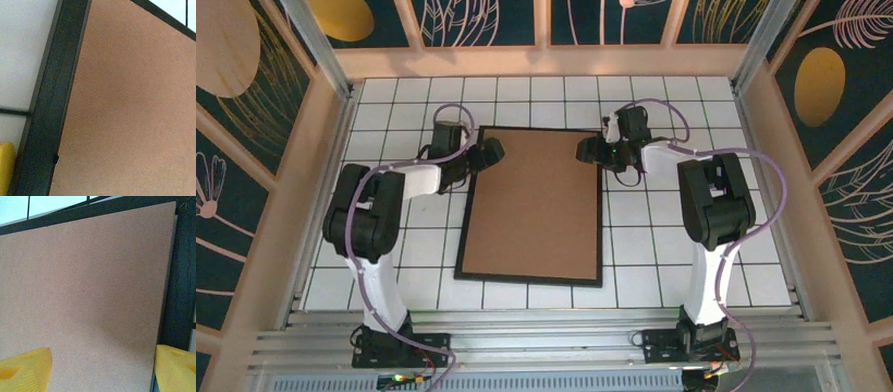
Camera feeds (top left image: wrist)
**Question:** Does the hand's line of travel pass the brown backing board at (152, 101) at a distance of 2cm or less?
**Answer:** No

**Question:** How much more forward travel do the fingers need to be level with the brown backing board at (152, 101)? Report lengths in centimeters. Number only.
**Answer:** 5.4

